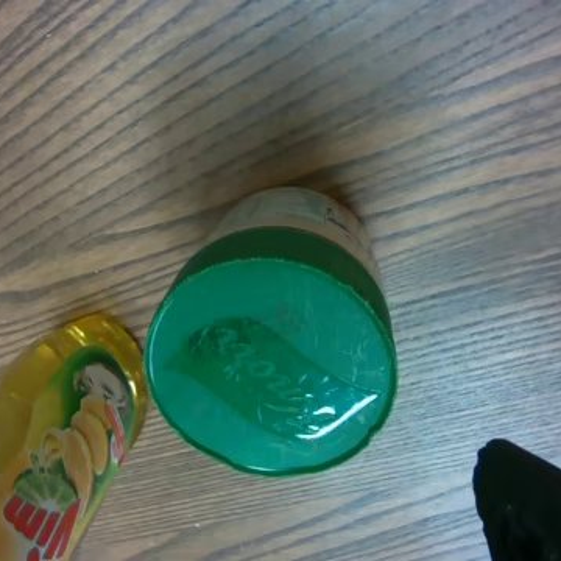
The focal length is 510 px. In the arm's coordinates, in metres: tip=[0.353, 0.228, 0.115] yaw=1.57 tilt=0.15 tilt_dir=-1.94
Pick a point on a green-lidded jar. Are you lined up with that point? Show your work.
Green-lidded jar: at (271, 363)
Spot straight below the gripper: (255, 360)
Offset right in the picture ≈ 0.005 m
Offset up in the picture ≈ -0.001 m
Picture right, in the arm's axes = (cos(yaw), sin(yaw)) = (cos(1.57), sin(1.57)) = (0.001, 1.000)
Picture up, in the arm's axes = (-sin(yaw), cos(yaw)) = (-1.000, 0.001)
Move = offset right * picture right + offset up * picture up = 0.005 * (0.001, 1.000) + (-0.001) * (-1.000, 0.001) = (0.001, 0.005) m
Target = tip + move = (0.353, 0.228) + (0.001, 0.005) = (0.354, 0.233) m
Length of the move = sqrt(0.001^2 + 0.005^2) = 0.005 m
Lined up (within 0.02 m)? 0.005 < 0.02, so yes
